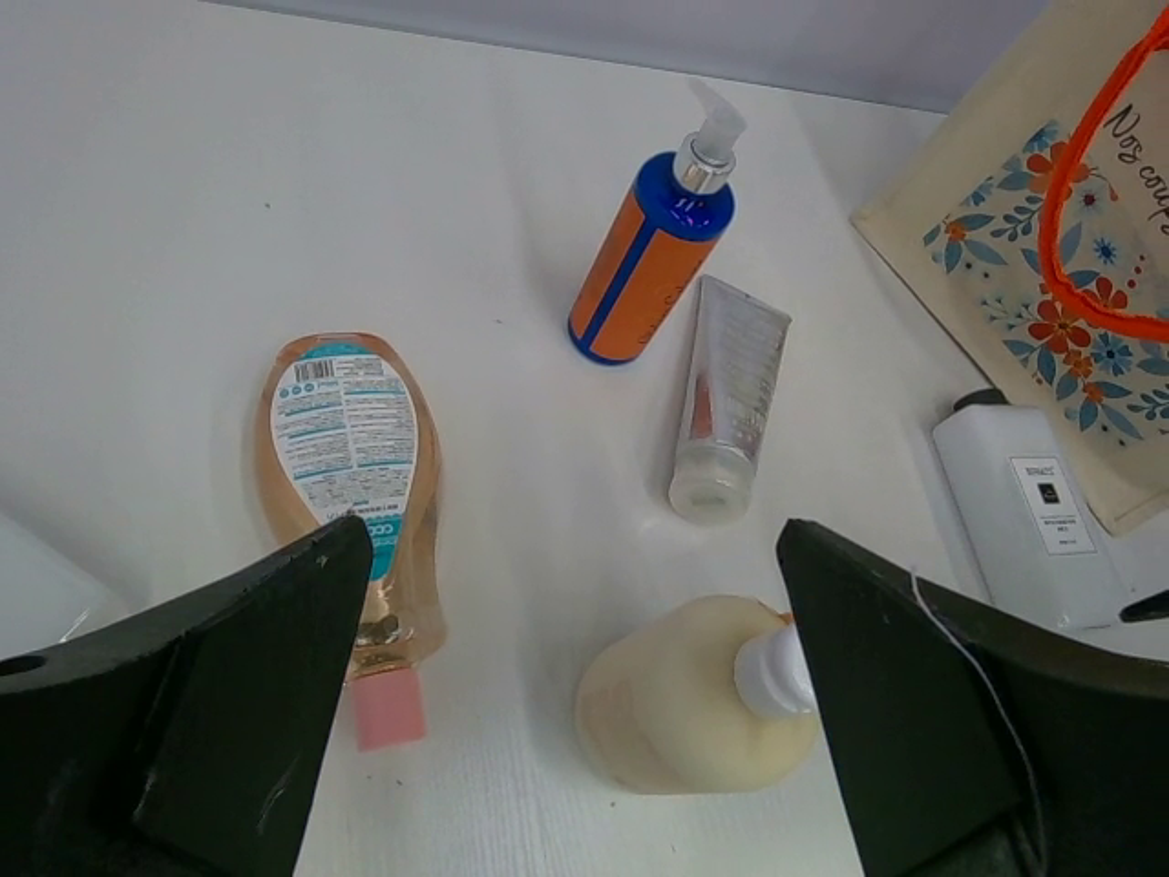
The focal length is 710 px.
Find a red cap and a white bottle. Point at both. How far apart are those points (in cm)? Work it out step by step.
Red cap: pixel (388, 698), depth ~ 31.0 cm
White bottle: pixel (696, 704), depth ~ 26.5 cm
Gap in the image plane ~ 12.9 cm
Depth gap = 31.0 - 26.5 = 4.5 cm
Straight-line distance = sqrt(gap in the image plane**2 + depth gap**2) = sqrt(12.9**2 + 4.5**2) = 13.7 cm
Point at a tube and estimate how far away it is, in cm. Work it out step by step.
Position in the image: (740, 333)
Opposite edges: (686, 397), (767, 408)
Apparent size = sqrt((767 - 686)**2 + (408 - 397)**2) = 82 px
True size ~ 5.3 cm
Distance = focal length * true size / apparent size = 710 * 5.3 / 82 = 45.9 cm
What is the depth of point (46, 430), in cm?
34.7
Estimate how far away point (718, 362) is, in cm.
46.8
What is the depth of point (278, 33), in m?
0.509
